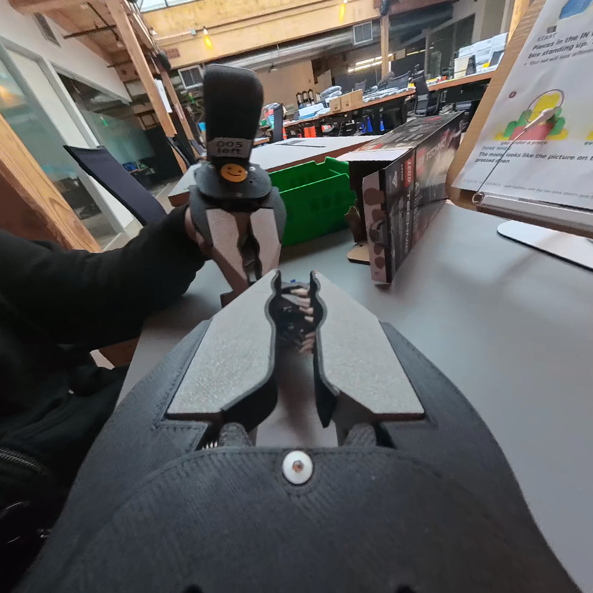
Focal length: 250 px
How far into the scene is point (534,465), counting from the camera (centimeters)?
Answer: 15.3 centimeters
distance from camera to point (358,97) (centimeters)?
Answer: 270.7 centimeters
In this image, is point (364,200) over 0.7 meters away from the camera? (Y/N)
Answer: N
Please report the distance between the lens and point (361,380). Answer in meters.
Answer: 0.073 meters
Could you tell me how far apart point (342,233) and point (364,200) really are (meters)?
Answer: 0.208 meters
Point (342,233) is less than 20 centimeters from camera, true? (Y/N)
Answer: N
